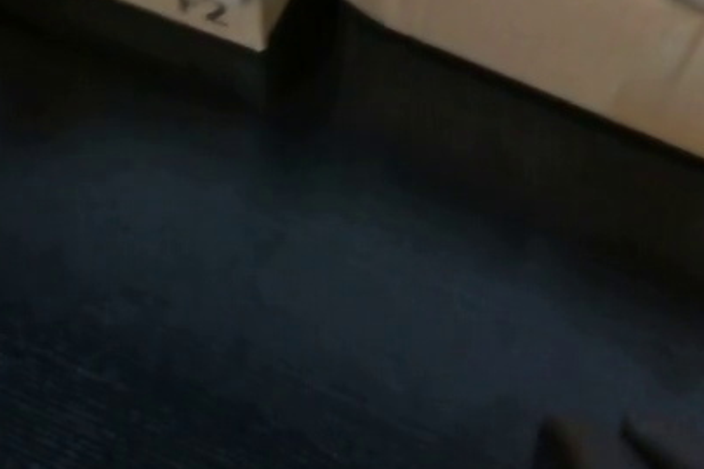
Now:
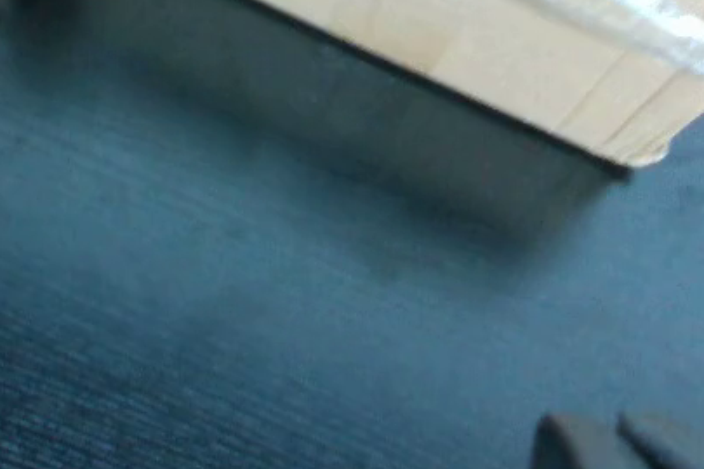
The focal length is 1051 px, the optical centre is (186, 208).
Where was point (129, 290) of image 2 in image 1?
[392, 392]
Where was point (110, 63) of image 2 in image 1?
[370, 155]
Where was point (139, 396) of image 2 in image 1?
out of view
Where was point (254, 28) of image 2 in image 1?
[522, 117]
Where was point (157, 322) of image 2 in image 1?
[422, 426]
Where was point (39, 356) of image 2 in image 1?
[300, 456]
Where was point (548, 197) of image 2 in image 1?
out of view
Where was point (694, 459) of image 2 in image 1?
on the gripper
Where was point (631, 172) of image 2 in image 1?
out of view
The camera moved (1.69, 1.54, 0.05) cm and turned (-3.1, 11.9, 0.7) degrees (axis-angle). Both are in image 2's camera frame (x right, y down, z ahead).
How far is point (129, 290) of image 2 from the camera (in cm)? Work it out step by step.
Match in image 1: (392, 392)
Lens distortion: small
Without the rotation = (392, 392) rotated by (3.1, -11.9, -0.7) degrees = (172, 330)
Shift in x = 172 - 129 = 43 px
Pixels from centre = 172 - 186 = -14 px
Depth = (focal length * move right - pixels from centre * move ahead) / shift = (1051 * 1.69 - (-14) * 0.05) / 43 = (1776.19 - (-0.7)) / 43 = 1776.89 / 43 = 41.3 cm
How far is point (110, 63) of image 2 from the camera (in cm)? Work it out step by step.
Match in image 1: (370, 155)
Lens distortion: small
Without the rotation = (370, 155) rotated by (3.1, -11.9, -0.7) degrees = (149, 98)
Shift in x = 149 - 110 = 39 px
Pixels from centre = 149 - 186 = -37 px
Depth = (focal length * move right - pixels from centre * move ahead) / shift = (1051 * 1.69 - (-37) * 0.05) / 39 = (1776.19 - (-1.85)) / 39 = 1778.04 / 39 = 45.6 cm
